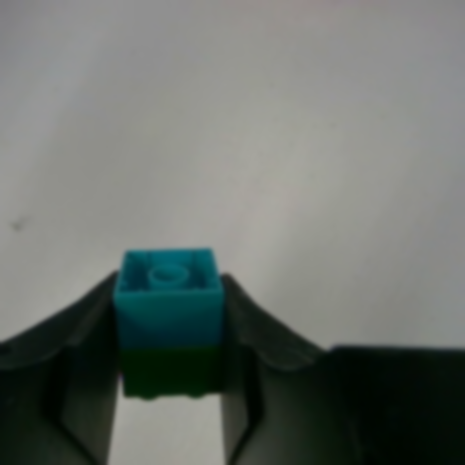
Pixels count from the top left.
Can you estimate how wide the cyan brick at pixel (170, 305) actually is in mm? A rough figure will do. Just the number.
31
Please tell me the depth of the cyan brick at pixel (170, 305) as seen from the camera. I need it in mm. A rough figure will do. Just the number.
109
